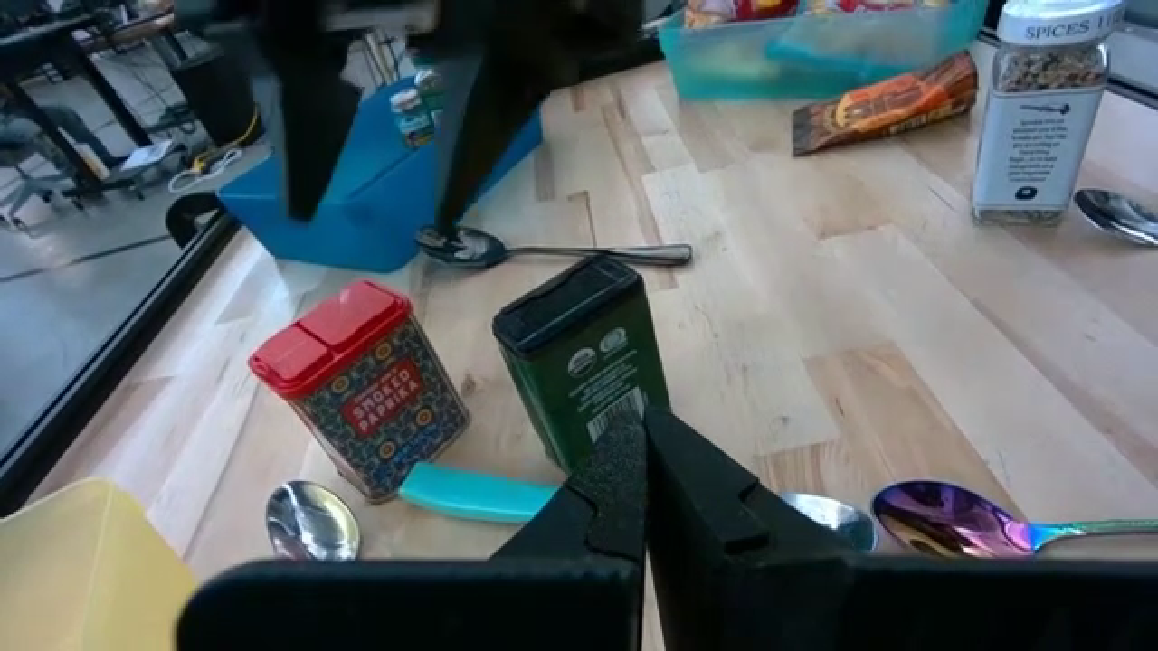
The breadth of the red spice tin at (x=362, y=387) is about 6 cm.
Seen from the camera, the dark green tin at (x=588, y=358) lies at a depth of 22 cm.
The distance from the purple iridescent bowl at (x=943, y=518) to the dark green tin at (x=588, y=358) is 13 cm.
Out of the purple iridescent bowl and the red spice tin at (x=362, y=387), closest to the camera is the purple iridescent bowl.
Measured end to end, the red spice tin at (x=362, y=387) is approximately 9 cm.
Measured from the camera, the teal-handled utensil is 25 cm away.
